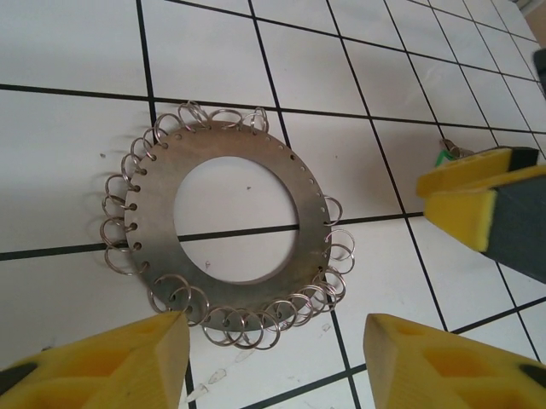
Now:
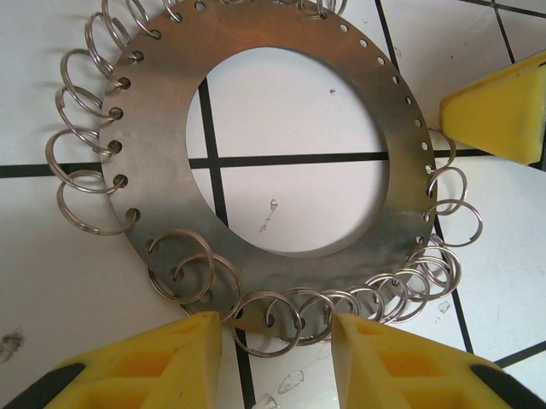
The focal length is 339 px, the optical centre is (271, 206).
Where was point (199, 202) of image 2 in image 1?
[182, 254]
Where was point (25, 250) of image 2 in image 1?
[87, 287]
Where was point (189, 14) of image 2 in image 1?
[172, 142]
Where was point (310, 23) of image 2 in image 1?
[246, 139]
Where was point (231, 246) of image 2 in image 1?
[202, 279]
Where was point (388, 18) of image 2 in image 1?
[299, 127]
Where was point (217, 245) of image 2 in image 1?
[193, 279]
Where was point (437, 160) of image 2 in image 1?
[333, 217]
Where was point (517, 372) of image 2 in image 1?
hidden
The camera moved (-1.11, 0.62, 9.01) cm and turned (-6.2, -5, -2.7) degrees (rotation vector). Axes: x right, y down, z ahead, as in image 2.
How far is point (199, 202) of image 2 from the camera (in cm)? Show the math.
Match in image 1: (182, 254)
Lens distortion: small
With the camera's turn undone = (182, 254) rotated by (6.2, 5, 2.7) degrees = (212, 213)
Disparity in x = 212 − 199 = 13 px
Pixels from centre = 212 − 271 = -59 px
Depth = (focal length × move right − pixels from centre × move ahead) / disparity = (339 × (-1.11) − (-59) × 9.01) / 13 = (-376.29 − (-531.59)) / 13 = 155.3 / 13 = 11.9 cm
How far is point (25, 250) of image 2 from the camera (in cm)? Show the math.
Match in image 1: (87, 287)
Lens distortion: small
With the camera's turn undone = (87, 287) rotated by (6.2, 5, 2.7) degrees = (124, 239)
Disparity in x = 124 − 25 = 99 px
Pixels from centre = 124 − 271 = -147 px
Depth = (focal length × move right − pixels from centre × move ahead) / disparity = (339 × (-1.11) − (-147) × 9.01) / 99 = (-376.29 − (-1324.47)) / 99 = 948.18 / 99 = 9.6 cm
